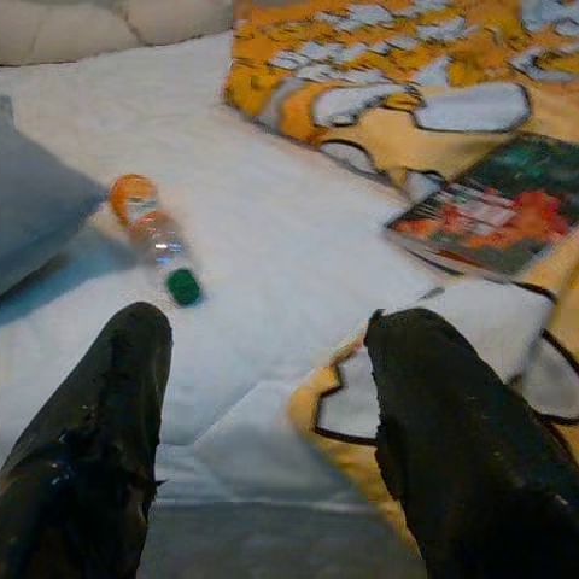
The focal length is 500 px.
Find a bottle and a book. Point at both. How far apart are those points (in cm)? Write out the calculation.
Bottle: at (153, 232), depth ≈ 48.5 cm
Book: at (491, 222), depth ≈ 42.9 cm
Gap across the image ≈ 29.8 cm
Depth gap = 48.5 − 42.9 = 5.6 cm
Straight-line distance = √(gap across the image² + depth gap²) = √(29.8² + 5.6²) = 30.3 cm
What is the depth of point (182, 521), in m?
0.44
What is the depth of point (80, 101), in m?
1.00
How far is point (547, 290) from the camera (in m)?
0.35
